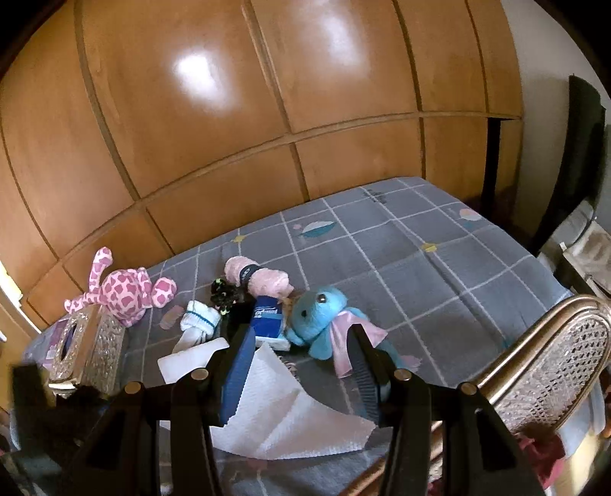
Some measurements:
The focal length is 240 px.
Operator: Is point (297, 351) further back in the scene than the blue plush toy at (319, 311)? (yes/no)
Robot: Yes.
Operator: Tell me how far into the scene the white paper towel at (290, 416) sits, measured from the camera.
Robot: 20.2 cm.
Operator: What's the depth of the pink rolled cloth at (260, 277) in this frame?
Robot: 34.3 cm.
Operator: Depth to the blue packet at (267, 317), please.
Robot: 28.7 cm.
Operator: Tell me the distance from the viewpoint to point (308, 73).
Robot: 38.7 cm.
